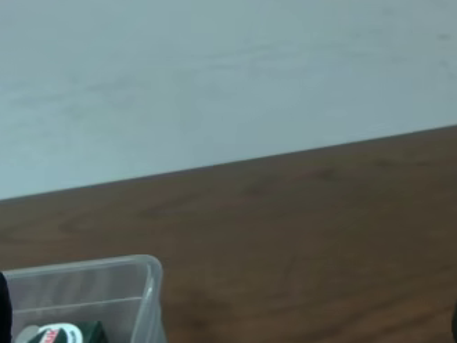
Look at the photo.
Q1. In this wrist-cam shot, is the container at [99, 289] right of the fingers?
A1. No

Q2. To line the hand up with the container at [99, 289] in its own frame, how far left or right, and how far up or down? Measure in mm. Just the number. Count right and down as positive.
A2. [-95, 152]

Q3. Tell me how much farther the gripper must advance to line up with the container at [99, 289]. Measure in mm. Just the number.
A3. 174

